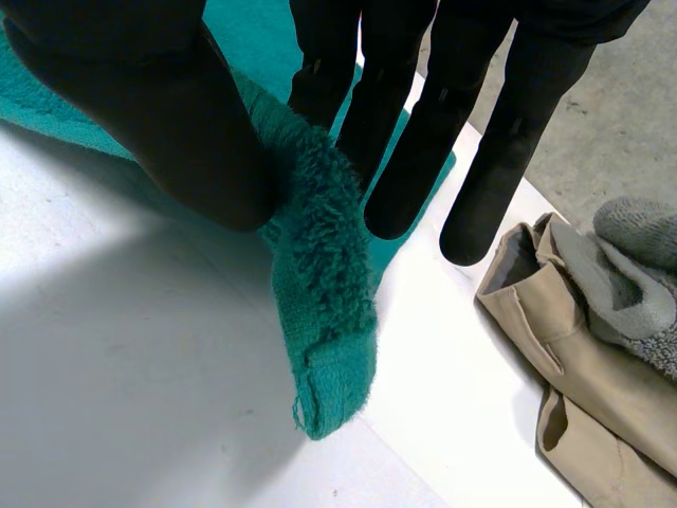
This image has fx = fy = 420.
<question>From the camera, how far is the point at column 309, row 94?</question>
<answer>12.8 centimetres</answer>
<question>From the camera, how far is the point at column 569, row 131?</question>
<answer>55.2 centimetres</answer>
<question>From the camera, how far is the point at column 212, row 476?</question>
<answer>12.0 centimetres</answer>
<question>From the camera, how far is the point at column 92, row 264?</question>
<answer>13.5 centimetres</answer>
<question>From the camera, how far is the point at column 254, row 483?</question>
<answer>12.5 centimetres</answer>
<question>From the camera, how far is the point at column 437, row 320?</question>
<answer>23.2 centimetres</answer>
